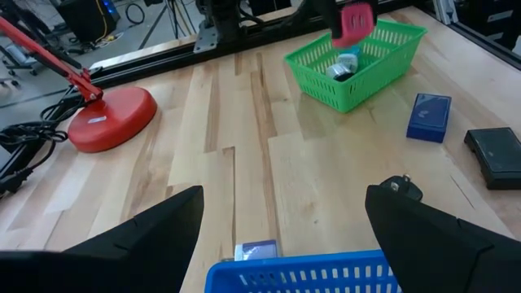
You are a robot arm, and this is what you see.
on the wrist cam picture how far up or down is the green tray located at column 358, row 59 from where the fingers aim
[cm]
Up 4.8 cm.
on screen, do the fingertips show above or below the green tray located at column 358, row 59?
Below.
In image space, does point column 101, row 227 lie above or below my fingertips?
Below.
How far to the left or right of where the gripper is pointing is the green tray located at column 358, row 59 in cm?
Right 13.7 cm.
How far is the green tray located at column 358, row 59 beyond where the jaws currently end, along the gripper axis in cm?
Roughly 33.3 cm.
